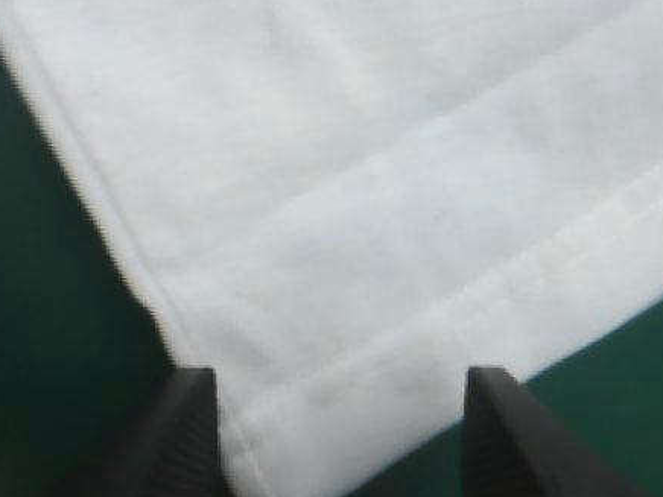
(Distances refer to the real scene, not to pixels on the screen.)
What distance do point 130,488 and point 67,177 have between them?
0.056 metres

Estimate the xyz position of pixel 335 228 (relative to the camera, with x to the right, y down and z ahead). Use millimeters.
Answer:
(1, -3, 130)

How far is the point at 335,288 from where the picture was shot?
0.132 m

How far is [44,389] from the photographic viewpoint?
12.3 centimetres

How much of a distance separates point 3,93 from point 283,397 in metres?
0.067

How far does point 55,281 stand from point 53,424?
0.92 inches

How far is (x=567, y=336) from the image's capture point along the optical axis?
0.143 m

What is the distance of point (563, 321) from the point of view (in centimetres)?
14.3

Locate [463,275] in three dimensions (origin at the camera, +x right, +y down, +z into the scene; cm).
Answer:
(2.4, 0.5, 13.9)

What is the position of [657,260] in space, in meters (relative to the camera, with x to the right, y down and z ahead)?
(0.063, 0.002, 0.146)

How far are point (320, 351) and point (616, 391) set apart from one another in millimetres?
61

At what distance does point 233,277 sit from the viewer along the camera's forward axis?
0.412 ft

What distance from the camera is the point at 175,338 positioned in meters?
0.124

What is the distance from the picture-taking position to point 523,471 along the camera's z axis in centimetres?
8.9

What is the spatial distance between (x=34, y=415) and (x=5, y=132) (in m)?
0.045

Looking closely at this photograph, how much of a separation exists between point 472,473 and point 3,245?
0.080 meters

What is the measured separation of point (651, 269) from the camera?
0.146 m

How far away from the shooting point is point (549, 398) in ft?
0.480
